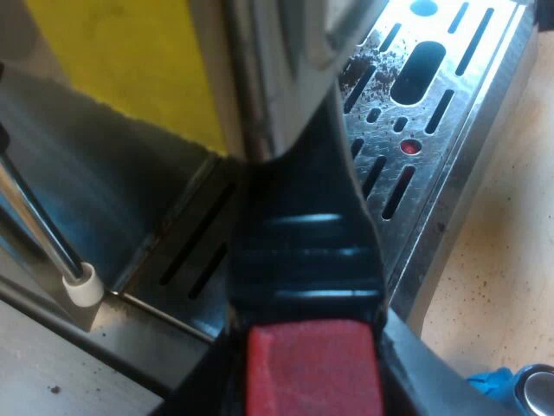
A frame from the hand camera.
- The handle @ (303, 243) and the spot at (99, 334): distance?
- The 3D distance between the handle @ (303, 243) and the spot at (99, 334) comes to 0.179 m.
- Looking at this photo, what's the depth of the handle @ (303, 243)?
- The handle @ (303, 243) has a depth from the camera of 0.093 m.
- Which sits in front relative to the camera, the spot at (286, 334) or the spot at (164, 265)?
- Weighing the spot at (286, 334) against the spot at (164, 265) for camera distance, the nearer is the spot at (286, 334).
